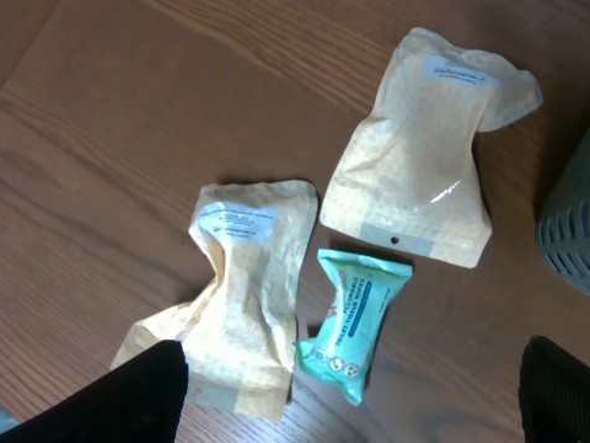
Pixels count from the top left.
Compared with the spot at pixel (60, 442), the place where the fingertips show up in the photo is higher.
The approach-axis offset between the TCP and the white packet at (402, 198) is 262 millimetres.
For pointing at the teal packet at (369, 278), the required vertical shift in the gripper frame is down.
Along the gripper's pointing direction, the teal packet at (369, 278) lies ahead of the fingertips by 222 millimetres.
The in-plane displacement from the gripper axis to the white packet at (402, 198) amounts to 65 millimetres right and 67 millimetres down.
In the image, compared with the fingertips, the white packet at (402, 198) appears higher.
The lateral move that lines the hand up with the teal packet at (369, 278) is 35 millimetres right.
